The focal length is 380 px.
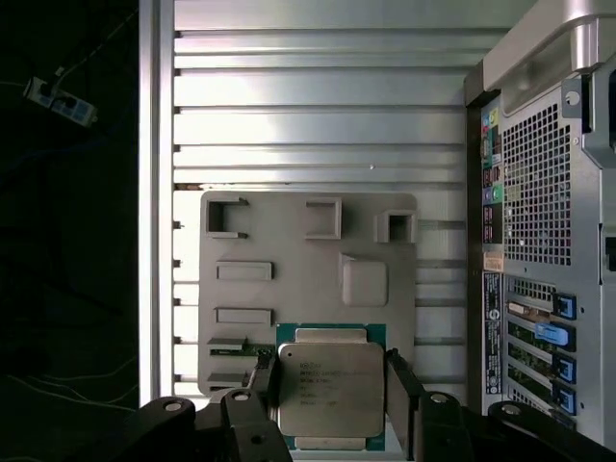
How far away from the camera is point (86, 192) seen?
1.22 meters

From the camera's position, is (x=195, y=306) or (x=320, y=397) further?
(x=195, y=306)

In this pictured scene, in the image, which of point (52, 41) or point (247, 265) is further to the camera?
point (52, 41)

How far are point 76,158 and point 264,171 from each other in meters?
1.10

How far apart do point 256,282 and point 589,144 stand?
0.949 ft

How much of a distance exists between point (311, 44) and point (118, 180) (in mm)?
1030

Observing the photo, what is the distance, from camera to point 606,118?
23.2 centimetres

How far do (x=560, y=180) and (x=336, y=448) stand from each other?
0.740ft

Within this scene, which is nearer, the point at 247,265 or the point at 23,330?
the point at 247,265

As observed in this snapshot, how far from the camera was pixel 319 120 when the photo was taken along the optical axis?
39.1 cm

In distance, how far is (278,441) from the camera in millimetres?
85

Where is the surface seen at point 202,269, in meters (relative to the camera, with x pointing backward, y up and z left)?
(-0.387, -0.032, 0.105)

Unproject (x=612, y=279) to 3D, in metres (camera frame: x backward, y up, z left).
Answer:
(-0.218, -0.024, -0.177)

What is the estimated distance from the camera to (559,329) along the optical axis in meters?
0.25

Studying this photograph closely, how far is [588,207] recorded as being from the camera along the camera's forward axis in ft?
0.74

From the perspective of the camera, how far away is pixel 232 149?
394 mm

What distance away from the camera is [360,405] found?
0.491 feet

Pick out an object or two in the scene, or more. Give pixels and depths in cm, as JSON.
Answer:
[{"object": "grey metal computer case", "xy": [539, 192], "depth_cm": 27.8}, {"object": "ribbed aluminium table", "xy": [318, 125], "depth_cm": 39.1}, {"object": "flat pale grey fixture plate", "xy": [299, 289], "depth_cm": 38.5}, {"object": "cpu", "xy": [330, 376], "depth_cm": 15.0}]
